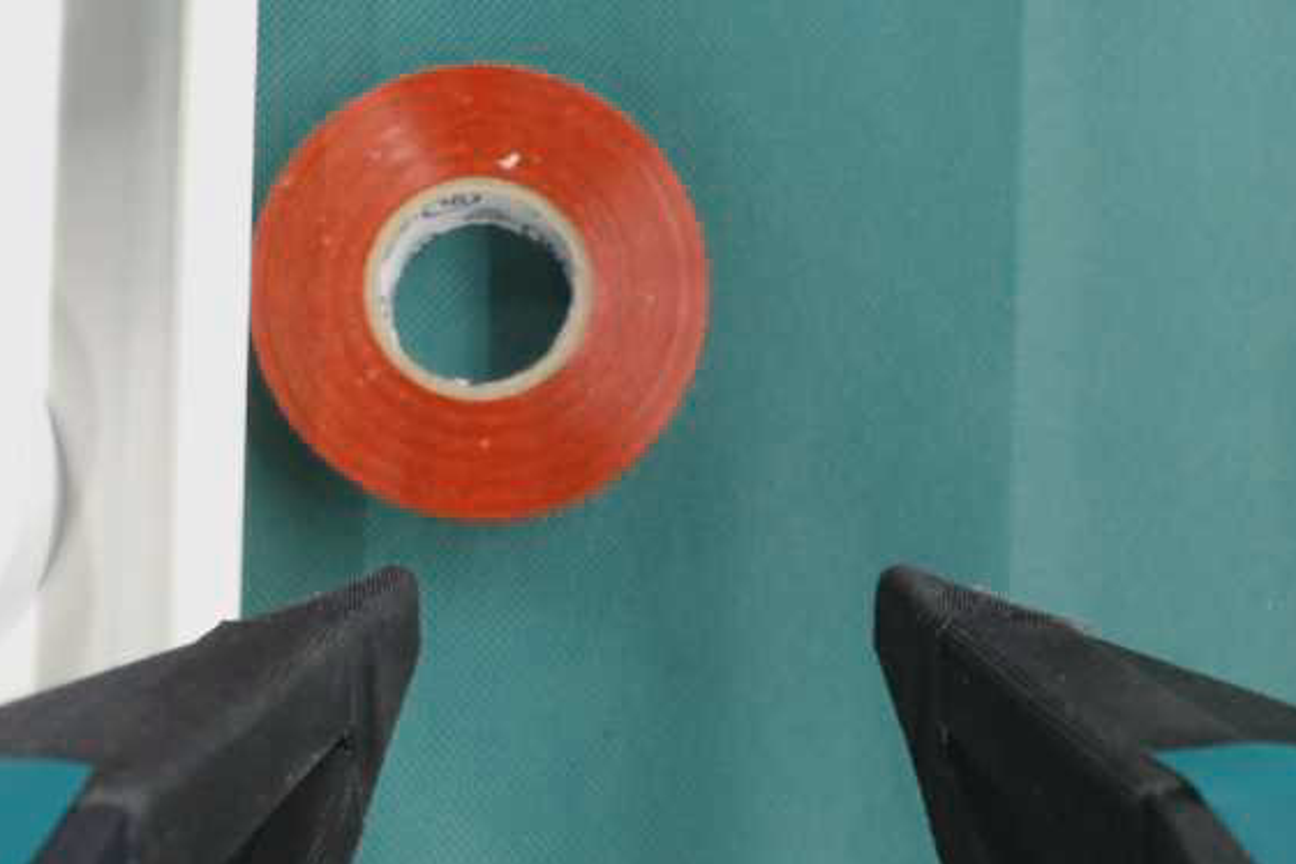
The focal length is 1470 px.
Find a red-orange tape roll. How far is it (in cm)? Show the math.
Position in the image: (440, 151)
Endpoints: (479, 65), (479, 518)
Span in the image = 518 - 65 = 453 px
Actual span ~ 7.4 cm
Distance from the camera = focal length * actual span / span in the image = 1470 * 7.4 / 453 = 24.0 cm
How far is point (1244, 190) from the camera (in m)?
0.264
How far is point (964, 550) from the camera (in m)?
0.257
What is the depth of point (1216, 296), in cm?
26.2
